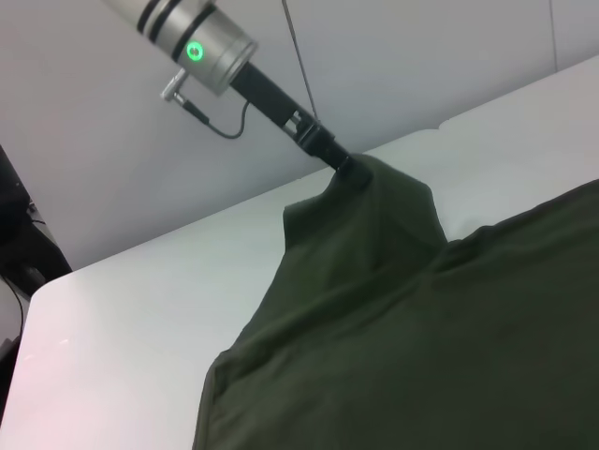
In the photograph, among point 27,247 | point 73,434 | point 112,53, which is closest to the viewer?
point 73,434

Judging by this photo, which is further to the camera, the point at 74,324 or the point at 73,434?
the point at 74,324

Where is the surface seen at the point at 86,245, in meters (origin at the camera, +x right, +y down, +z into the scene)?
(-0.301, 0.025, 0.788)

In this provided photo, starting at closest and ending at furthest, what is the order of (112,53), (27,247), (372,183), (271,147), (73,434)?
(73,434)
(372,183)
(112,53)
(271,147)
(27,247)

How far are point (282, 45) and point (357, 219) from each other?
0.974 ft

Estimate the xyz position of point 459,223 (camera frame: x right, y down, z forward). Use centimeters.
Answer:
(15.7, -0.3, 57.8)

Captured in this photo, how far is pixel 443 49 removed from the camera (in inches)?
32.44

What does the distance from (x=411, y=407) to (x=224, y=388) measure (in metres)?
0.157

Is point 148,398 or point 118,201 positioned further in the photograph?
point 118,201

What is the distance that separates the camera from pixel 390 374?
410 mm

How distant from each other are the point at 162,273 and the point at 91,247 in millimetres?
173

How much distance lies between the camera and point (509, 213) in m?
0.567

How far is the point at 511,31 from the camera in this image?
847 millimetres

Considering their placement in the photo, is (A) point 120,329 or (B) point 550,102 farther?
(B) point 550,102

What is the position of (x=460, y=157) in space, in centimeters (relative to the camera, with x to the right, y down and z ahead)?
(19.5, -8.8, 71.6)

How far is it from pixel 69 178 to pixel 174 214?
5.64 inches

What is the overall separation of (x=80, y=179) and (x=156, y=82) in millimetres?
162

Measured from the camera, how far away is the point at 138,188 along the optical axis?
77.6 centimetres

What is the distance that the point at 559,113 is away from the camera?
0.739 m

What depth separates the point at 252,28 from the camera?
730 millimetres

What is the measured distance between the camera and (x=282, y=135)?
2.643ft

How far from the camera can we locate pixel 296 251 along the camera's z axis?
0.607m

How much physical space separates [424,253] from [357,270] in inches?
2.59
